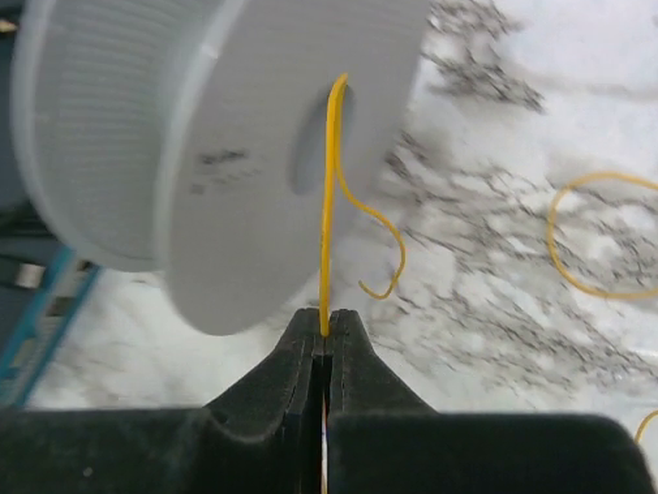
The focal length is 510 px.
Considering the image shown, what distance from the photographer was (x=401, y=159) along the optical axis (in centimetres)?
32.7

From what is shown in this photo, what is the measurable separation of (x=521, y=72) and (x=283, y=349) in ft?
0.897

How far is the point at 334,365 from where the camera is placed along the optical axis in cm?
9.7

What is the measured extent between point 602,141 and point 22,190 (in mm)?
373

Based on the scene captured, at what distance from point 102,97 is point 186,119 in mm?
69

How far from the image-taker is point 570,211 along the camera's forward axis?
0.295 meters

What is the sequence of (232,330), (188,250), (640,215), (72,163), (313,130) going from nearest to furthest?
1. (188,250)
2. (72,163)
3. (313,130)
4. (232,330)
5. (640,215)

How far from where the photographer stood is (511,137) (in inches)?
12.16

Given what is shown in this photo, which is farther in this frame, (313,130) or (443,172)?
(443,172)

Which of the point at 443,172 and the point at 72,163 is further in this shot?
the point at 443,172

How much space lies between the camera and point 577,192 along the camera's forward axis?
29.5 cm

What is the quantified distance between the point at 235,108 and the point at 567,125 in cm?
22.3

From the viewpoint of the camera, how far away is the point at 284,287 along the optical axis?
27.1 centimetres

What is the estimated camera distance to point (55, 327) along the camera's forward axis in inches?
14.58

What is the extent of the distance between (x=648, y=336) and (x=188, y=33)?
0.281m

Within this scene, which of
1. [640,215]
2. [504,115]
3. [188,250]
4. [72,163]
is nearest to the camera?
[188,250]

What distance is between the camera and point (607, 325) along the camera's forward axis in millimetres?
283

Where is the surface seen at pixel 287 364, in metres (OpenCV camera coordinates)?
(-0.008, 0.023, 0.098)

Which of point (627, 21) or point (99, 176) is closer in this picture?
point (99, 176)

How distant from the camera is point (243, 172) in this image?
0.603ft

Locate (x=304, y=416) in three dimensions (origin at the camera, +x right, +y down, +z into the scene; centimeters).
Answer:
(-0.4, 2.5, 7.5)

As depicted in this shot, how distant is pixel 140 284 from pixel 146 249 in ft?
0.406

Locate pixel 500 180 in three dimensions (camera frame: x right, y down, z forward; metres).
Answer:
(0.105, -0.040, 0.308)
